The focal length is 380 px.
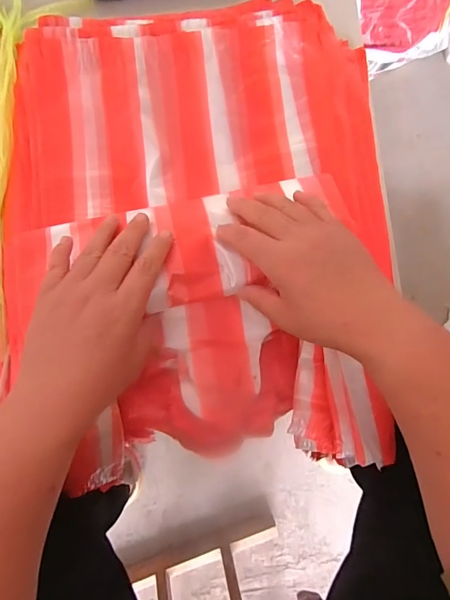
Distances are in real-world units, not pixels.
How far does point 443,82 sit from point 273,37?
80.9 cm

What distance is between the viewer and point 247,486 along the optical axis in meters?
0.780

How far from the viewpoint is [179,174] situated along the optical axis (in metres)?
0.383

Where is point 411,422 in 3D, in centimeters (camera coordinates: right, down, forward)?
(12.6, 8.2, 26.5)

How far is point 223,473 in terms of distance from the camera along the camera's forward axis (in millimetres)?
785

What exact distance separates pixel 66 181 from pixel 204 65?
0.190 metres

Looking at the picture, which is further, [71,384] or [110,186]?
[110,186]

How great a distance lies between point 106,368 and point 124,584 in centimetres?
27.1

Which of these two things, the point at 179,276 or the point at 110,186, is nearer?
the point at 179,276

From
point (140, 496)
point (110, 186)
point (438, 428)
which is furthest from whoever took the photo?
point (140, 496)

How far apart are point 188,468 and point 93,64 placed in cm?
71.9

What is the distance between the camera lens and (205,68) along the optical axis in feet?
1.230

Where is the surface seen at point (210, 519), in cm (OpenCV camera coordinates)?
(-2.8, 42.2, 78.4)

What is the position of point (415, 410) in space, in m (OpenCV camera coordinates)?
(0.127, 0.072, 0.262)

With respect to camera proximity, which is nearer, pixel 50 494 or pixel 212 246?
pixel 50 494

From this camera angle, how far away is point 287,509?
30.86 inches

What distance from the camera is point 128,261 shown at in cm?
30.8

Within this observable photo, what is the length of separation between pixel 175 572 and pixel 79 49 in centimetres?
86.3

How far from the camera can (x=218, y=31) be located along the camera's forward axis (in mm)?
372

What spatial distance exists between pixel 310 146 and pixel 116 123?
0.683ft

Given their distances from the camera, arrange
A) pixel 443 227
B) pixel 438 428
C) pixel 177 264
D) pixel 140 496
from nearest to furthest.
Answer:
pixel 438 428 < pixel 177 264 < pixel 140 496 < pixel 443 227

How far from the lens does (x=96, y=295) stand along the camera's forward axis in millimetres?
289

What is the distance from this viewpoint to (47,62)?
1.199ft
